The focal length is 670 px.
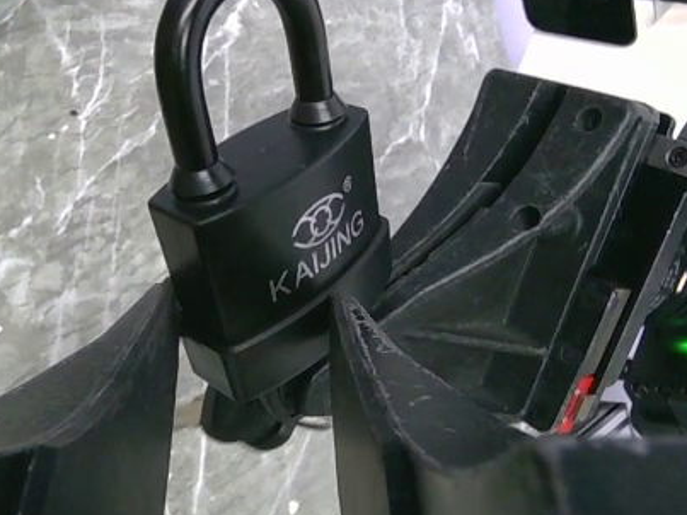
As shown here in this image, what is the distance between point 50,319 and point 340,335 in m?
0.312

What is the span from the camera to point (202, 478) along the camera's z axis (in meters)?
0.441

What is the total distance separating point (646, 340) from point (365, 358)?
232mm

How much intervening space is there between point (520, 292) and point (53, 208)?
30.1 cm

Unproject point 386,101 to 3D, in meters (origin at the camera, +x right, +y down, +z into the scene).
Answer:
(0.038, -0.142, 0.608)

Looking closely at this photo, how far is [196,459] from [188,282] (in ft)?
1.110

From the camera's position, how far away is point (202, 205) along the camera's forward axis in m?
0.127

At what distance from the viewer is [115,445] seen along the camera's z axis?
0.084 meters

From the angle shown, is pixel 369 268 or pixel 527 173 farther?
pixel 527 173

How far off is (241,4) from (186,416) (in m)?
0.313

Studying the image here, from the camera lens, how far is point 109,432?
0.082 m

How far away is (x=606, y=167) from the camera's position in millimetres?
190

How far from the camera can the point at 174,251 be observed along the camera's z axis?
13.2cm

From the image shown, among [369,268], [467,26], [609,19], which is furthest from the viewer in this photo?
[467,26]

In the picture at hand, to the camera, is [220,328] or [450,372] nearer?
[220,328]

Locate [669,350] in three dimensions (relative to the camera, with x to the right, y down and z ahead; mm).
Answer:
(135, 38, 290)

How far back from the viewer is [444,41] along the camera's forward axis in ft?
2.228

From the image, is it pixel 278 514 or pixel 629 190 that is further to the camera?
pixel 278 514

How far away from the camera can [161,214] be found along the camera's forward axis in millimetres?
128

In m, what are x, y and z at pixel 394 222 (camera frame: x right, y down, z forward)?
(0.044, -0.031, 0.597)

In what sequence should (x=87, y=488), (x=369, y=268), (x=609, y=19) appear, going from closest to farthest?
(x=87, y=488) → (x=369, y=268) → (x=609, y=19)

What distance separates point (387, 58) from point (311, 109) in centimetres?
50.1

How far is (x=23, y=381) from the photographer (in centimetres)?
37.2
